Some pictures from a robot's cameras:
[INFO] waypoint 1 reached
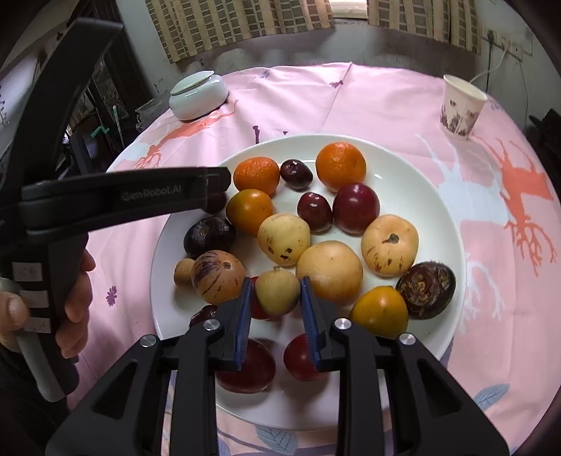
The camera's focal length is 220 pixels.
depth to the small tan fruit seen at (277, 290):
11.1 cm
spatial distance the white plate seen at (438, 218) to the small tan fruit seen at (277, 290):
14.0 cm
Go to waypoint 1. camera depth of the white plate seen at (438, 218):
13.9 cm
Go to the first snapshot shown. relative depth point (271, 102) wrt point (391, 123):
9.8 cm
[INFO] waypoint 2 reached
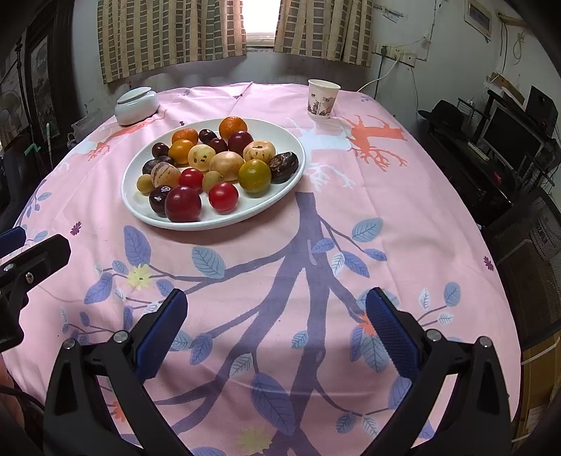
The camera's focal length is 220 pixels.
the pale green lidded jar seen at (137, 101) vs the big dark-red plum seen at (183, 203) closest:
the big dark-red plum
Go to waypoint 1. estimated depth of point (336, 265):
13.0 cm
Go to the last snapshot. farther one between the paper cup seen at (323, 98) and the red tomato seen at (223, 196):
the paper cup
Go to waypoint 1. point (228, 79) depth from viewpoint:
51.5 cm
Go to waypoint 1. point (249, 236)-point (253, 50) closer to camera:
point (249, 236)
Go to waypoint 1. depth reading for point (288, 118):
31.1 cm
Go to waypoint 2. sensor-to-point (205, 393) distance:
12.3 cm
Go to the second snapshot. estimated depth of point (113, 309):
15.5 cm
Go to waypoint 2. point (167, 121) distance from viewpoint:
42.5 cm
